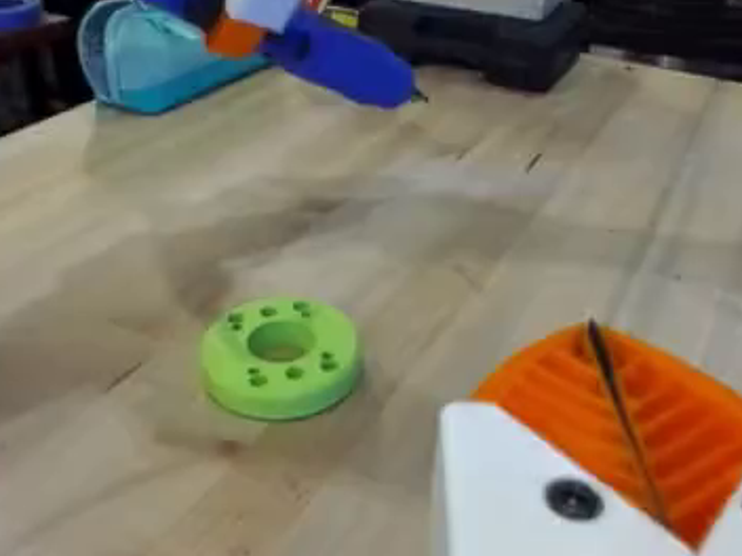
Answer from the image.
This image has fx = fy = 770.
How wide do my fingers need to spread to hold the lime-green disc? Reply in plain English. I'd say 84 millimeters.
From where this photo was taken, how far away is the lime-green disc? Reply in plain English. Roughly 433 millimeters.
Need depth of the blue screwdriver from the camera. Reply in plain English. Maybe 485 millimeters.
